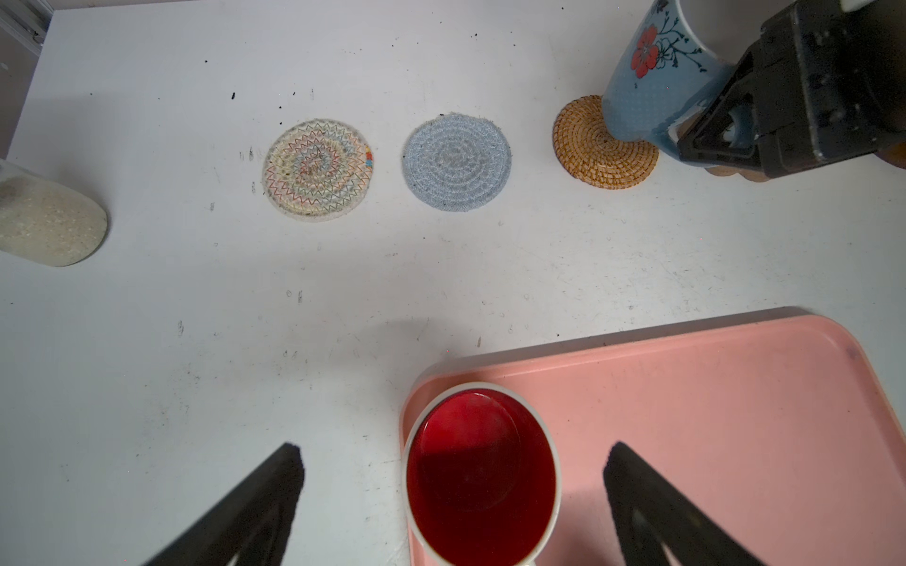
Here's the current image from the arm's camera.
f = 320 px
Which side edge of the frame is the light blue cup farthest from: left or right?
left

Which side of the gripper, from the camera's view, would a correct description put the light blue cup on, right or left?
right

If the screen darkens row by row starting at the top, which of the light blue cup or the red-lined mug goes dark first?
the light blue cup

